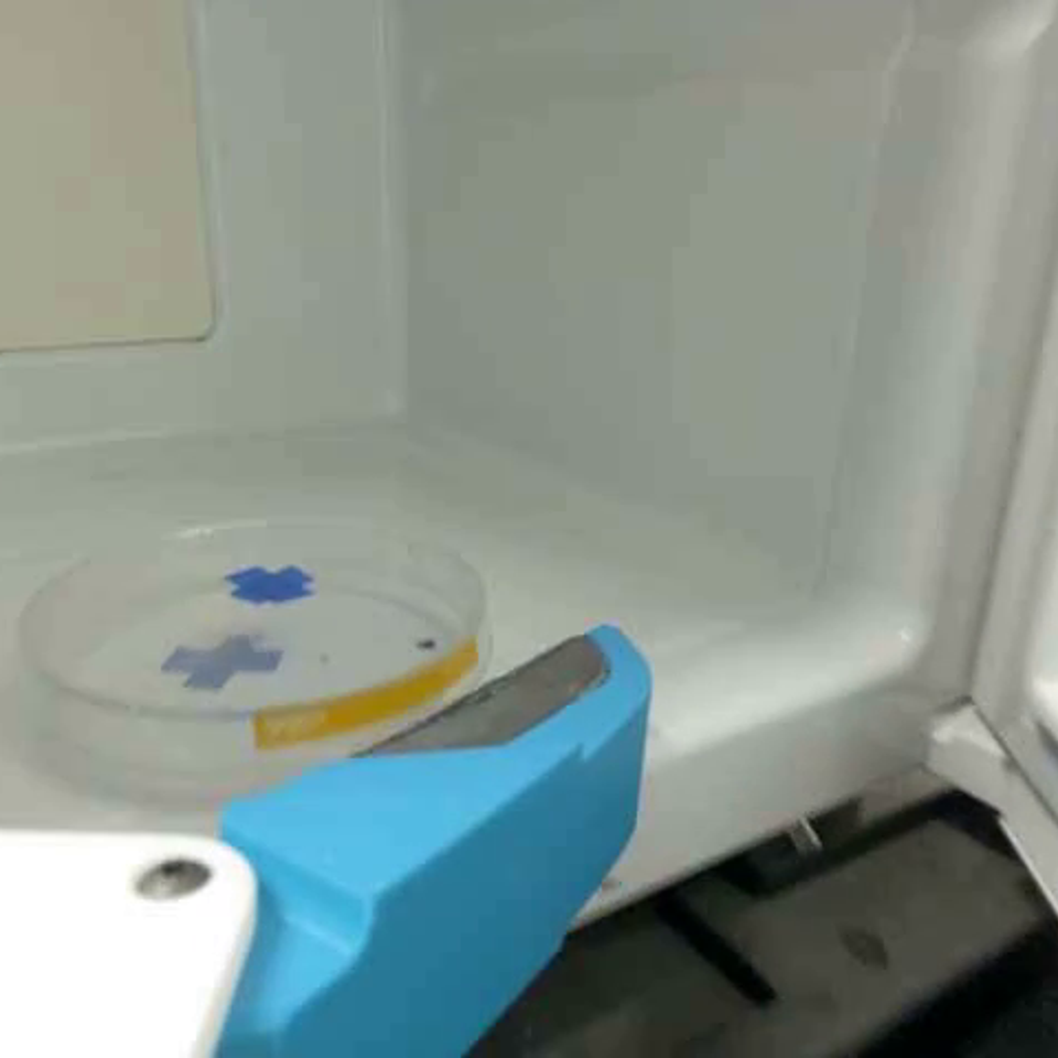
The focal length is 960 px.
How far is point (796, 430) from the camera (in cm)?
26.1
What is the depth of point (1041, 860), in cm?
21.4
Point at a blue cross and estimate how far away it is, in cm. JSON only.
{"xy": [236, 655], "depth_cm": 24.3}
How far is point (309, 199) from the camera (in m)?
0.430
